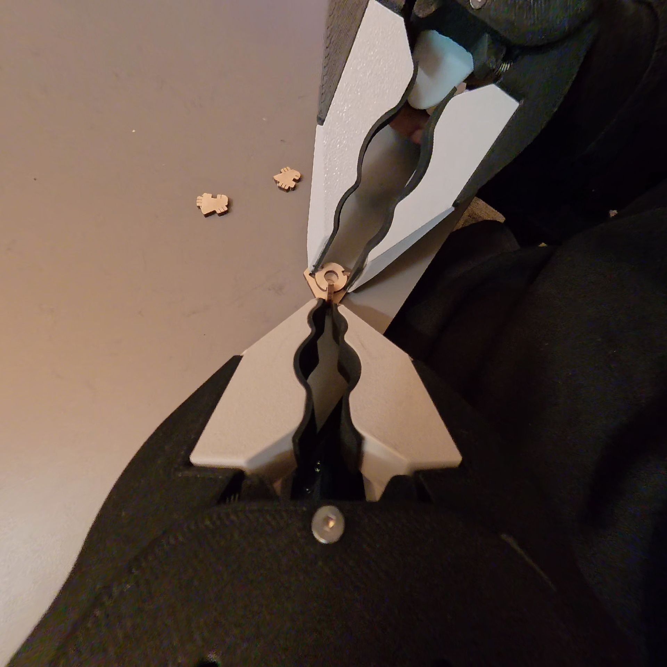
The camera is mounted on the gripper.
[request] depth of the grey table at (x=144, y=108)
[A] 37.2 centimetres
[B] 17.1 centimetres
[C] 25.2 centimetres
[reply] B
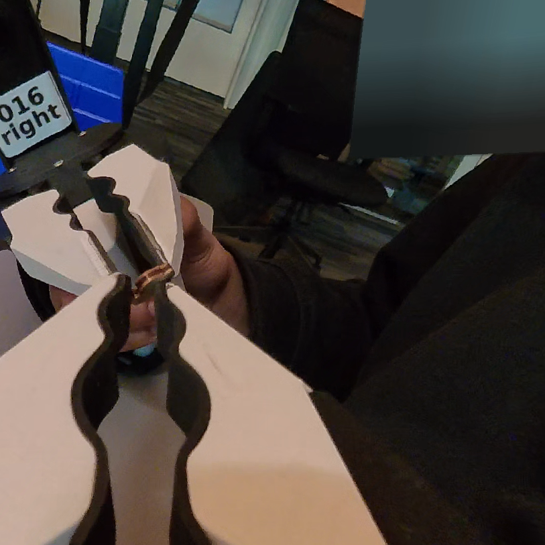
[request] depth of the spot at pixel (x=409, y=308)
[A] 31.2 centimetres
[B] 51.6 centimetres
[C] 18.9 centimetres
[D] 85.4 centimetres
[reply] A
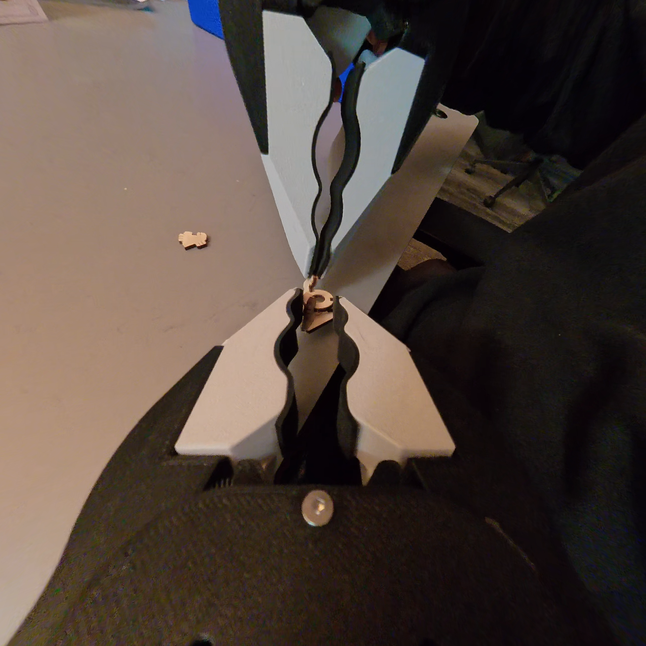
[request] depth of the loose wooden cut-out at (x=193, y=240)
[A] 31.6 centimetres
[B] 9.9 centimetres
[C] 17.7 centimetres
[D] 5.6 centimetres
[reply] C
